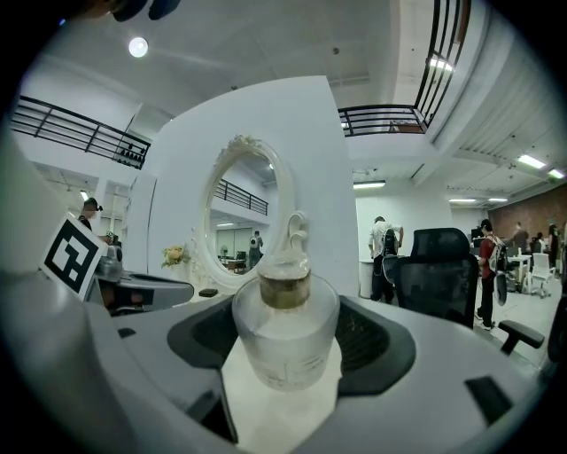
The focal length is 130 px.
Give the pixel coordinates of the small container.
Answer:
(285, 332)

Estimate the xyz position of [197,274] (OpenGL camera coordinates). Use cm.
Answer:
(-45.3, -23.7, -59.8)

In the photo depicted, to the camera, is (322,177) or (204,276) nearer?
(322,177)

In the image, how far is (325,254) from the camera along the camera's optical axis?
1.342ft

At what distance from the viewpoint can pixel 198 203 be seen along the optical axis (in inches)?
25.64

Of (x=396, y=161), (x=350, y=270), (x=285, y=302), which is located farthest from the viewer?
(x=396, y=161)

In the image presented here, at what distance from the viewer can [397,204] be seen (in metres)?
2.368

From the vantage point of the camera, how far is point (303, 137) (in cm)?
48.2

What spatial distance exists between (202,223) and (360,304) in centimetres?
73.9

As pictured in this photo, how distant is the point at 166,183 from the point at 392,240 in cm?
286.6

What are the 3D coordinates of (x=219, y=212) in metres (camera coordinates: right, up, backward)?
(-0.335, 0.082, -0.639)

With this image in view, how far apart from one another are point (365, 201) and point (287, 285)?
3139 millimetres

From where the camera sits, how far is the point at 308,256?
426 mm

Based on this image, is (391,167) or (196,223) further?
(391,167)

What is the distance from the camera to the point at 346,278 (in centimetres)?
37.7

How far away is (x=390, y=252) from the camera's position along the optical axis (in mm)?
1801

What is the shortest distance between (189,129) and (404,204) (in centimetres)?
373.3

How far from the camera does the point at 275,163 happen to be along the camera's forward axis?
0.475m
